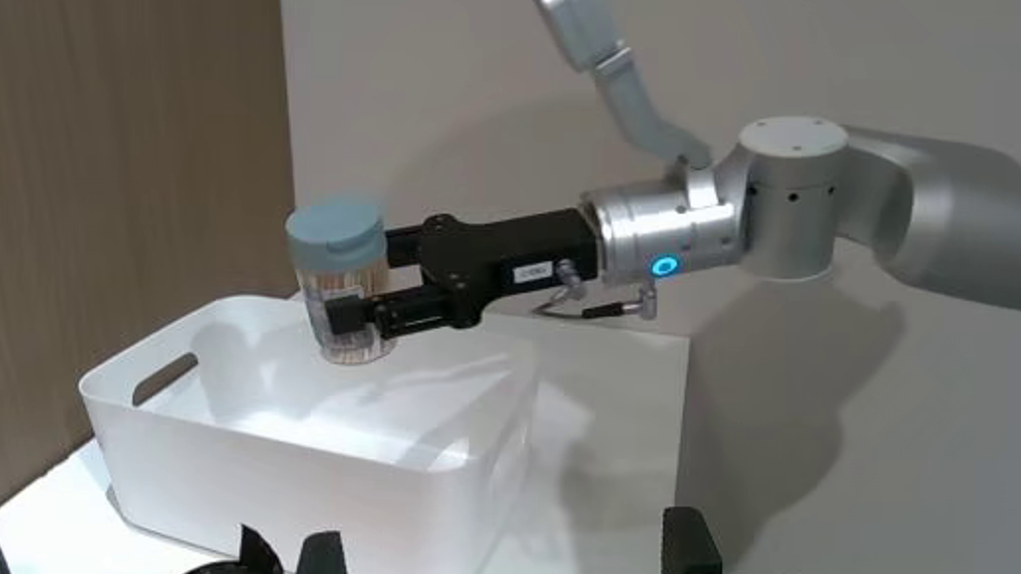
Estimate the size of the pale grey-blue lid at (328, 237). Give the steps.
Physical size ≈ 5.0 cm
Edges: (289, 247), (383, 224)
Size in pixels = sqrt((383 - 289)^2 + (247 - 224)^2) = 97 px
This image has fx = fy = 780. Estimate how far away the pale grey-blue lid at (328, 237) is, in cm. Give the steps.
Distance from the camera = focal length * physical size / size in pixels = 780 * 5.0 / 97 = 40.2 cm
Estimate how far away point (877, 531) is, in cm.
92.6
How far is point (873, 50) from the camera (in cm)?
73.3
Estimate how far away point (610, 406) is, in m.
0.746
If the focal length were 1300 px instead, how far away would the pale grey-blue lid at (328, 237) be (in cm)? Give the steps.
Distance from the camera = focal length * physical size / size in pixels = 1300 * 5.0 / 97 = 67.0 cm
